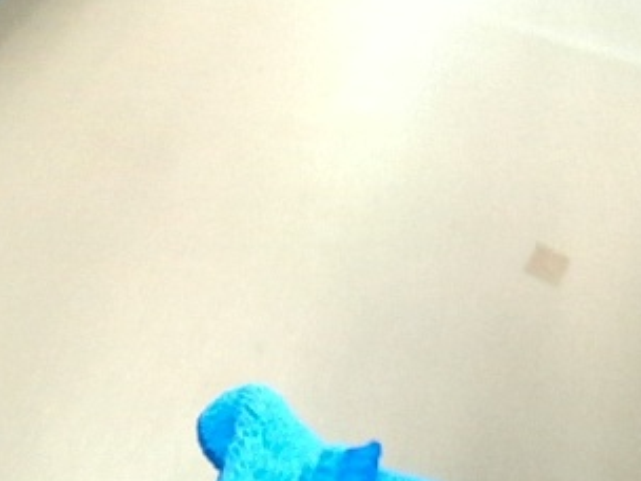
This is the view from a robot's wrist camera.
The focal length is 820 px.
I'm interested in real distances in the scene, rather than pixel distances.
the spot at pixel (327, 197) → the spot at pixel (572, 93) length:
26.1 centimeters
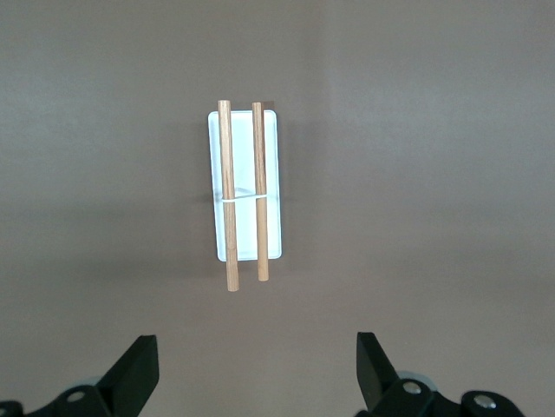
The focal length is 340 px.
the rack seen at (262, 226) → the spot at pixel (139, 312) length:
28.0 centimeters
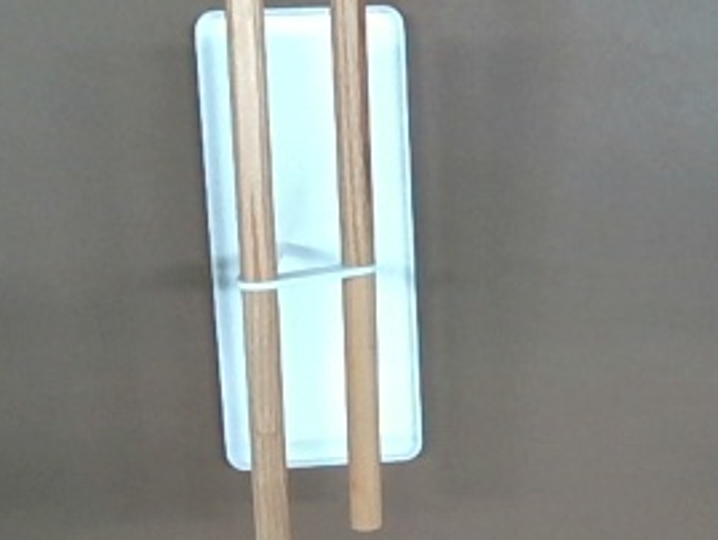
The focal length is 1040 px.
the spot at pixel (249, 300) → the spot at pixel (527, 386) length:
19.4 centimeters
